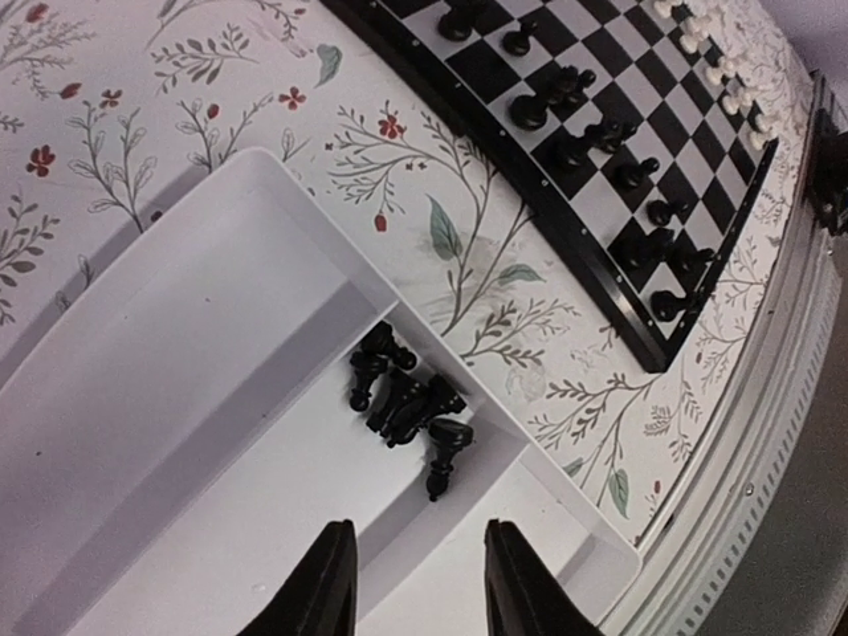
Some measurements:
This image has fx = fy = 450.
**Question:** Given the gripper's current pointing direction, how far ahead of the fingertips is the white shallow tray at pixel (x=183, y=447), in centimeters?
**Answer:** Roughly 6.1 cm

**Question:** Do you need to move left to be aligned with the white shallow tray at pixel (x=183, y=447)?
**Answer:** Yes

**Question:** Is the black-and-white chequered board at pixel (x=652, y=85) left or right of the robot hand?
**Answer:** Right

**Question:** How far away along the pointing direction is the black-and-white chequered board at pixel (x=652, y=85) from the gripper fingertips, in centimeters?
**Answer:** Roughly 22.5 cm

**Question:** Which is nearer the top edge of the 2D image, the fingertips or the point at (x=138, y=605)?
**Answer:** The fingertips

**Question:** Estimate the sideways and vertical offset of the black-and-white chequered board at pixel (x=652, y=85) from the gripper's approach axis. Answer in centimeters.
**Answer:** Right 15.2 cm; up 11.6 cm

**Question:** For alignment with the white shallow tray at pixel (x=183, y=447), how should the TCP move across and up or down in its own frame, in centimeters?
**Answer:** Left 9.9 cm; down 3.4 cm

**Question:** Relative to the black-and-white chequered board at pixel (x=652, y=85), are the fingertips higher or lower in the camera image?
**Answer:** Lower

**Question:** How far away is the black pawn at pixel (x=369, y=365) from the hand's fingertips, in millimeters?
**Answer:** Roughly 96 mm

